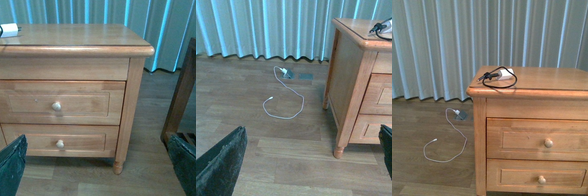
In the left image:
TCP lateral offset to the drawer at (56,102): 7.5 centimeters left.
